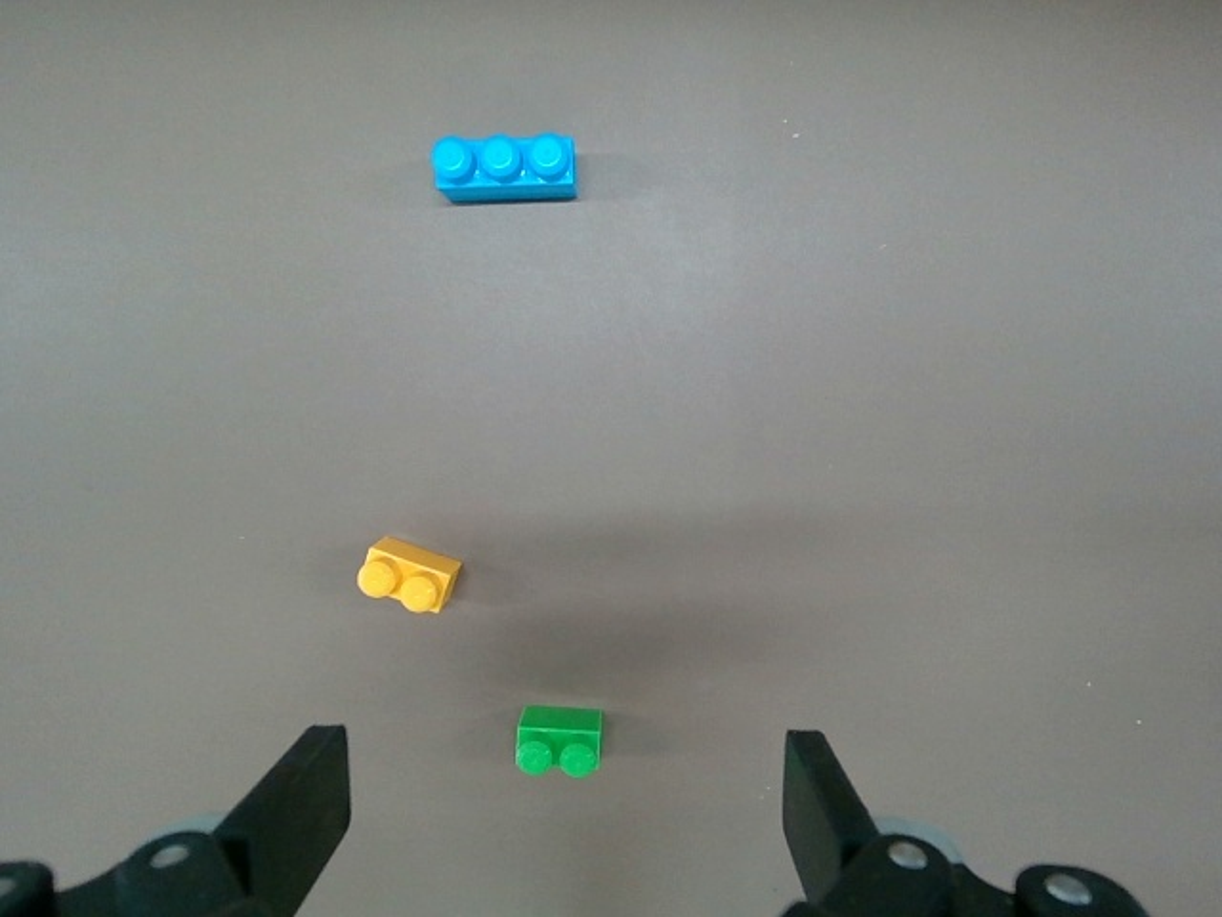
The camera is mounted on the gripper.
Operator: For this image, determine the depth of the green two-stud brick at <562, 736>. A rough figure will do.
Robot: Estimated at 0.55m.
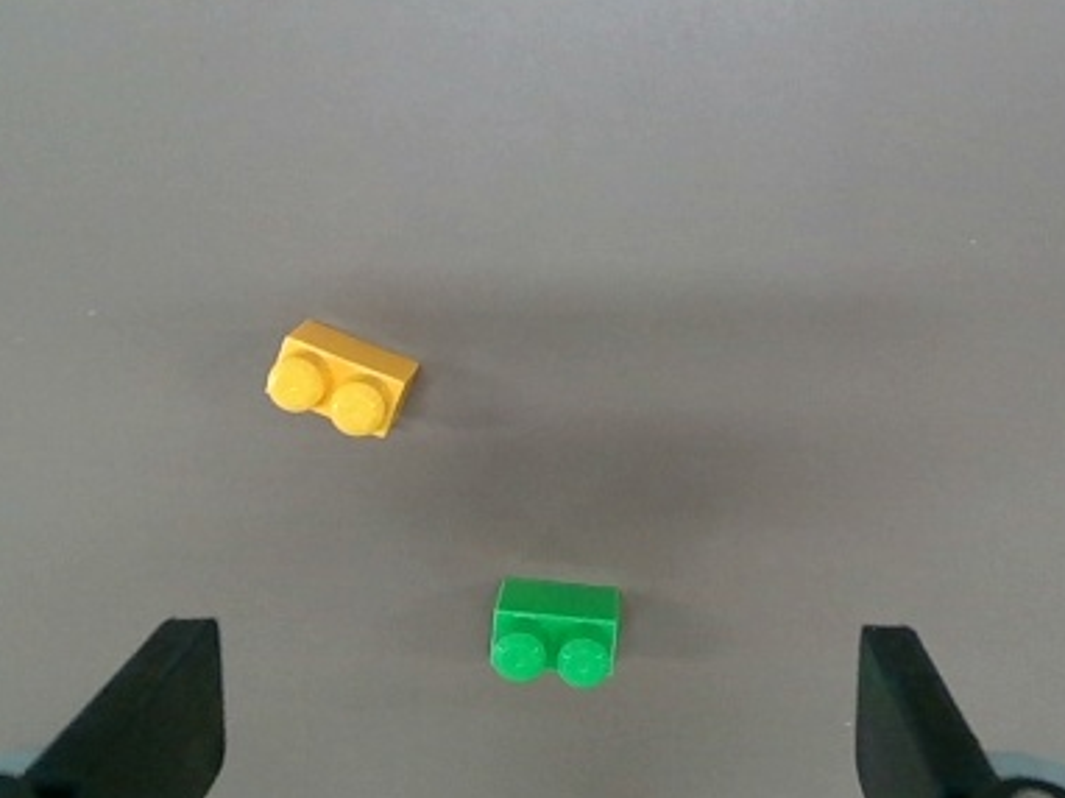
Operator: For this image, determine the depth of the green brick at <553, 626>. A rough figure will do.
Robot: Estimated at 0.54m.
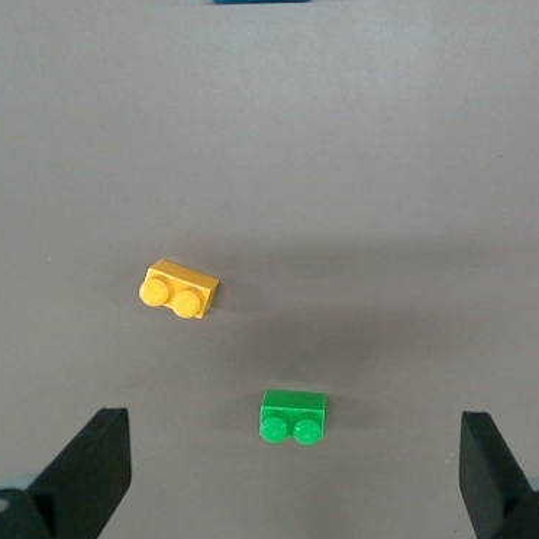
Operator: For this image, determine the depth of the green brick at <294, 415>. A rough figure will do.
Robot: Estimated at 0.54m.
